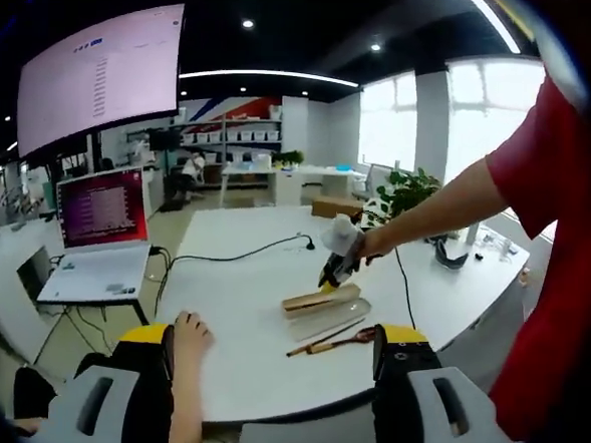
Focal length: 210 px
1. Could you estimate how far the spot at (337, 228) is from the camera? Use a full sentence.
Along the camera's viewing axis, the spot at (337, 228) is 1.3 ft out.
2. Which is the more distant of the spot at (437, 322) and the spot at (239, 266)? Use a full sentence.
Between the spot at (437, 322) and the spot at (239, 266), the one lying at greater depth is the spot at (239, 266).
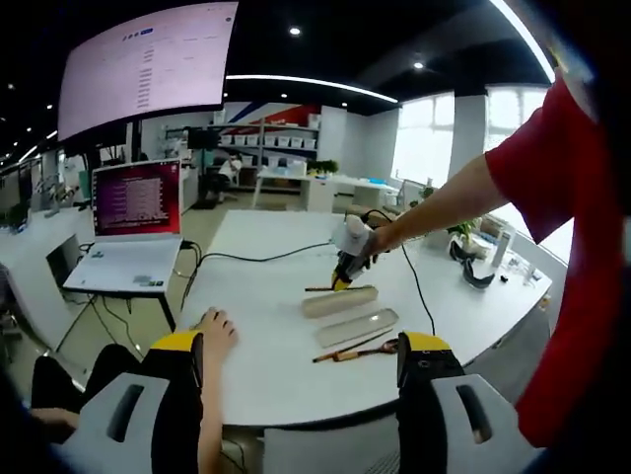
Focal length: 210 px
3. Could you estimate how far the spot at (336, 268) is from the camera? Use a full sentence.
Along the camera's viewing axis, the spot at (336, 268) is 1.7 ft out.
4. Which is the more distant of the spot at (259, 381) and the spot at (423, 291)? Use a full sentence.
Between the spot at (259, 381) and the spot at (423, 291), the one lying at greater depth is the spot at (423, 291).
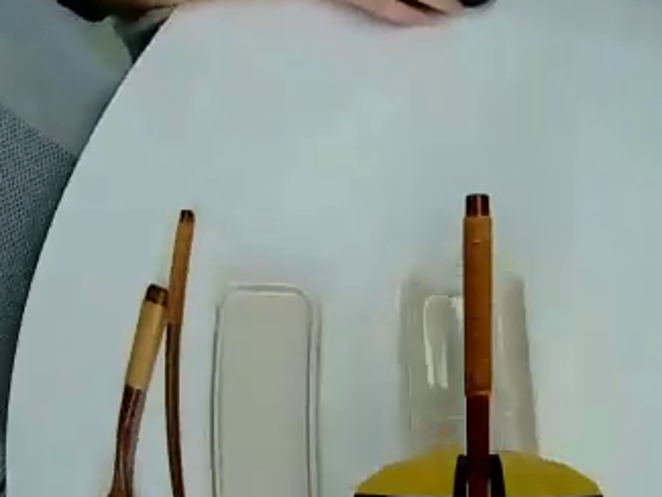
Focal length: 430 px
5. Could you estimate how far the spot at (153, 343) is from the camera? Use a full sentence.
Along the camera's viewing axis, the spot at (153, 343) is 0.7 ft out.
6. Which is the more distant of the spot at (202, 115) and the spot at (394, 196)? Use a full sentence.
Between the spot at (202, 115) and the spot at (394, 196), the one lying at greater depth is the spot at (202, 115).
